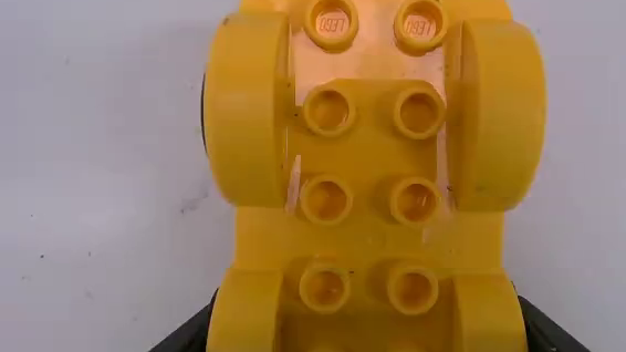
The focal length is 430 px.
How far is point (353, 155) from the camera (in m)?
0.08
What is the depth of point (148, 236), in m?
0.12
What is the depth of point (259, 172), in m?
0.07
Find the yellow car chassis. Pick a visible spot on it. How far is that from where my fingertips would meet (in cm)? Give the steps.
Where the fingertips would meet: at (365, 322), depth ≈ 9.5 cm
Yellow car chassis: at (371, 250), depth ≈ 8.0 cm
Ahead = object depth - fingertip depth = 8.0 - 9.5 = -1.5 cm
Right of the fingertips ≈ 0.1 cm
Down from the fingertips ≈ -1.9 cm
Straight-line distance = √(ahead² + right² + down²) = √((-1.5)² + 0.1² + (-1.9)²) = 2.4 cm
